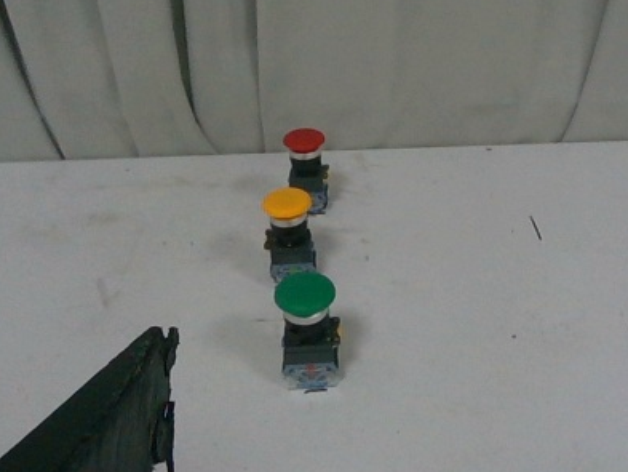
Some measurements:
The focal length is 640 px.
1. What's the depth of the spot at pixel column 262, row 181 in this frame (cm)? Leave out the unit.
66.5
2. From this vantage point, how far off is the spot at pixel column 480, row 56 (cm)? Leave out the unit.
61.9
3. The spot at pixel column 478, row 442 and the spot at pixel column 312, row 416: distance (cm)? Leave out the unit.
10.5
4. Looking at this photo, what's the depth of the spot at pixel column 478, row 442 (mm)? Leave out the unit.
393
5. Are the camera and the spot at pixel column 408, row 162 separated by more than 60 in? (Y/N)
N
